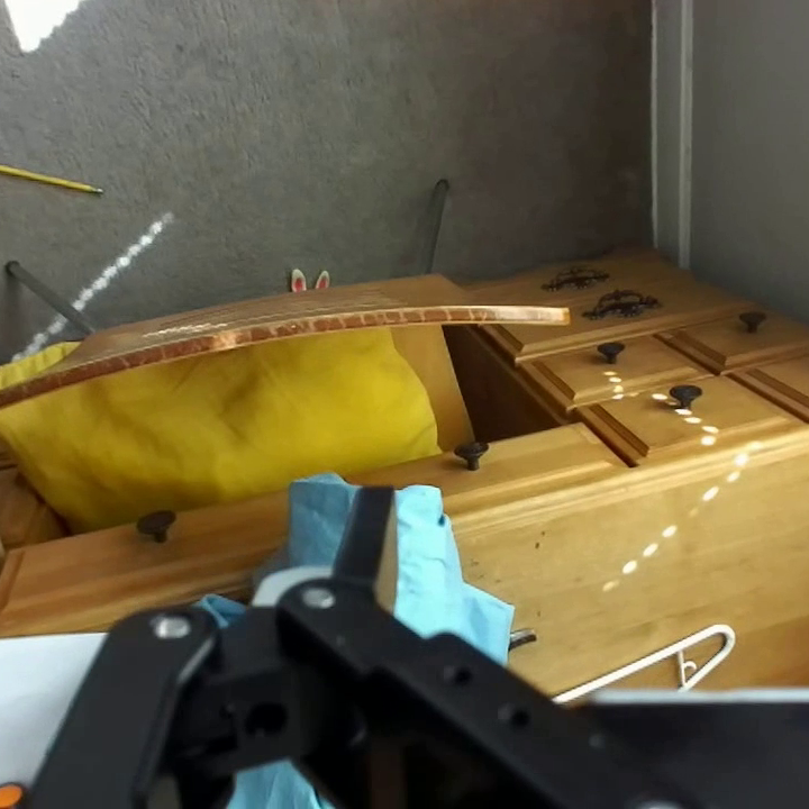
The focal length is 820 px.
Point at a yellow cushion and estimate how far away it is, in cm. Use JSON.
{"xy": [226, 427], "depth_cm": 80.2}
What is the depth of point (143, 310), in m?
1.242
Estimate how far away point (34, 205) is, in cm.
114.6
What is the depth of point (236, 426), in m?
0.804
